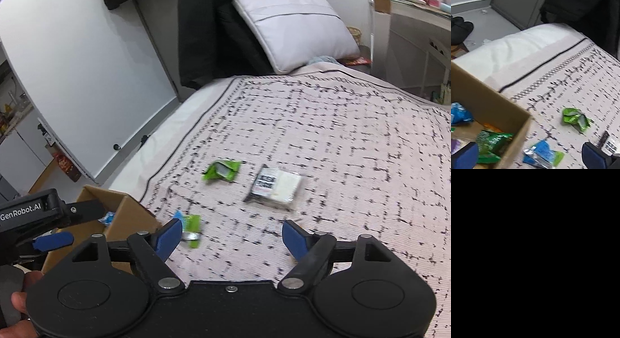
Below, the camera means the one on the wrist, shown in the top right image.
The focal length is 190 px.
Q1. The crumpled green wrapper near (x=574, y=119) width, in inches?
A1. 1.2 inches

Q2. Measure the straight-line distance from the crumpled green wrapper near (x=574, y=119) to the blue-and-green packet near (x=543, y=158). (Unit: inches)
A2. 4.1 inches

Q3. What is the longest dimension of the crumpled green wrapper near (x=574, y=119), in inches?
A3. 2.4 inches

